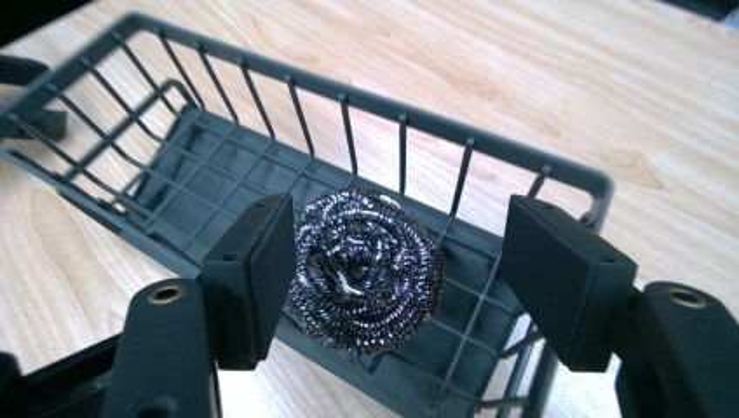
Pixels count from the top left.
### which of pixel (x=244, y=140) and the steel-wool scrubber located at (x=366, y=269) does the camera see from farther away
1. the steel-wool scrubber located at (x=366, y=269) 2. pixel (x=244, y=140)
2. pixel (x=244, y=140)

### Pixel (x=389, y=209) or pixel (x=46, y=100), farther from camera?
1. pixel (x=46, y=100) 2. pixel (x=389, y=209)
1. pixel (x=46, y=100)

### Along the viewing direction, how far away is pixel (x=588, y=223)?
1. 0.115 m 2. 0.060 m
1. 0.115 m

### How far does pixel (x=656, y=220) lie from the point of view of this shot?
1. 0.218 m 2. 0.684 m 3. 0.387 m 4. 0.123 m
1. 0.218 m

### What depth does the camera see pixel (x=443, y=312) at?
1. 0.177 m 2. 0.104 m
1. 0.177 m

